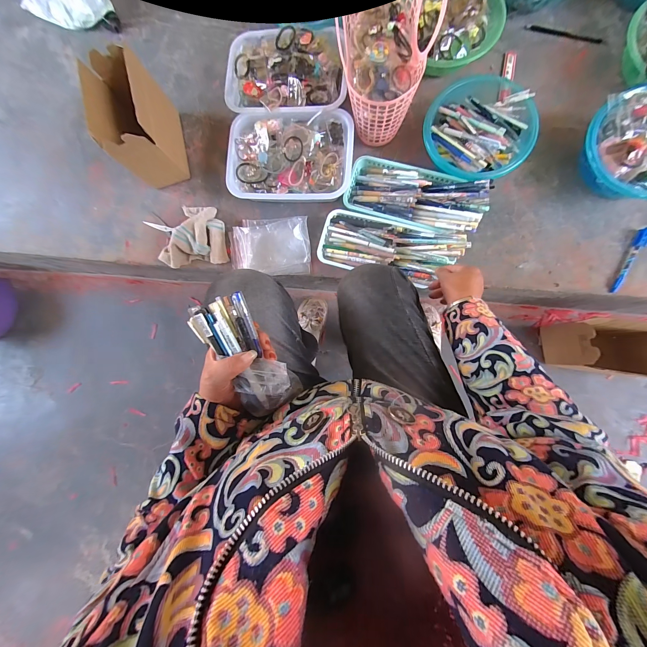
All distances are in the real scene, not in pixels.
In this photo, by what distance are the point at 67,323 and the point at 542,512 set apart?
1.320 metres

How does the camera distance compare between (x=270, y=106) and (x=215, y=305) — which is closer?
(x=215, y=305)

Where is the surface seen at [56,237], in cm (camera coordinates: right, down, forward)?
(-72.7, -23.3, 75.9)

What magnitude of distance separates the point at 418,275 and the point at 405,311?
202 mm

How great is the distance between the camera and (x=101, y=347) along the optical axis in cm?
95.2

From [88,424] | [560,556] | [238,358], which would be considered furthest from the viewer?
[88,424]

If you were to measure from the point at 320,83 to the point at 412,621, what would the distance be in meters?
0.859

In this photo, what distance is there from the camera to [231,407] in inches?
13.59

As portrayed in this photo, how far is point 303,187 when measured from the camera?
64.3cm

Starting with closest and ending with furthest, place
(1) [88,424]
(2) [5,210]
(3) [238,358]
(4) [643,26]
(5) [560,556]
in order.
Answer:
1. (5) [560,556]
2. (3) [238,358]
3. (4) [643,26]
4. (2) [5,210]
5. (1) [88,424]

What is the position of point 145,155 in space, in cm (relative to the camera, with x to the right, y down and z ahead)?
(-38.8, -36.6, 60.8)

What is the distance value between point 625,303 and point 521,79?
59.2 cm

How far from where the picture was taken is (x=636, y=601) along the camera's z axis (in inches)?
4.75

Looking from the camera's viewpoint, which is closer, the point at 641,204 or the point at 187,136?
the point at 641,204

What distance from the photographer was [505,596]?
10.5cm

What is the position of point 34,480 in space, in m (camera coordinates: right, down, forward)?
(-0.971, 0.528, 0.937)

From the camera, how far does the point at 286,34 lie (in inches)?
25.23

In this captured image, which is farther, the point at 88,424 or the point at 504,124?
the point at 88,424

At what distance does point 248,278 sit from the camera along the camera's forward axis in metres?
0.405

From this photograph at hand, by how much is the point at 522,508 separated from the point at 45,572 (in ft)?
5.205

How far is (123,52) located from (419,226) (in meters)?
0.700

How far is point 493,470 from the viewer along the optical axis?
192mm

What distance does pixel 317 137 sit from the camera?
0.638 meters
